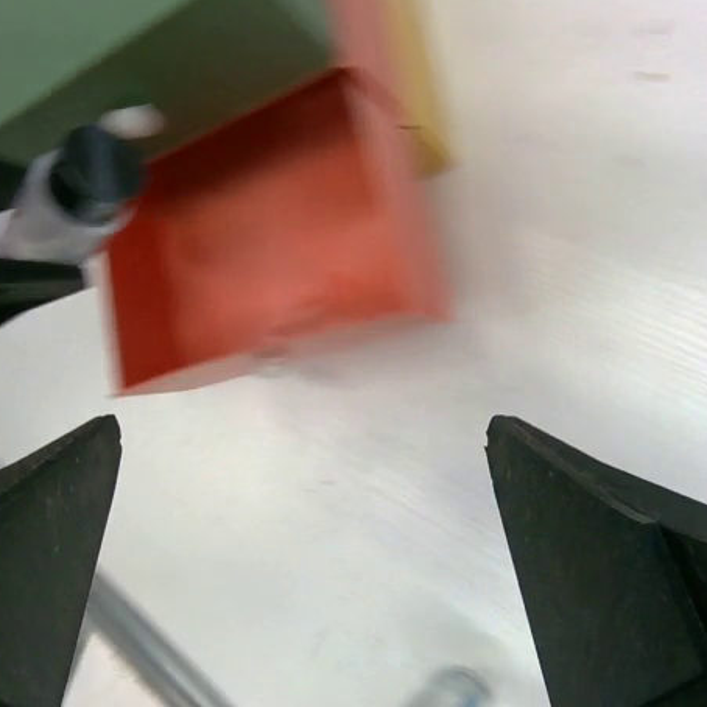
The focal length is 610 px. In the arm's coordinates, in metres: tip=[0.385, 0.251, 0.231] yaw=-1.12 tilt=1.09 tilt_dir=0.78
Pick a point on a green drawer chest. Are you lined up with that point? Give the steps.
Green drawer chest: pixel (63, 41)
Going straight down, the gripper lands at: (524, 429)
Gap right in the image ~ -0.132 m
Gap up in the image ~ 0.166 m
Image right, in the arm's axes = (cos(yaw), sin(yaw)) = (cos(-1.12), sin(-1.12)) = (0.436, -0.900)
Image up, in the arm's axes = (-sin(yaw), cos(yaw)) = (0.900, 0.436)
Move = gap right * image right + gap up * image up = -0.132 * (0.436, -0.900) + 0.166 * (0.900, 0.436) = (0.092, 0.191) m
New position = tip + move = (0.385, 0.251) + (0.092, 0.191) = (0.477, 0.442) m
Distance to move = sqrt(0.092**2 + 0.191**2) = 0.212 m
Lined up (within 0.02 m)? 0.212 >= 0.02, so no
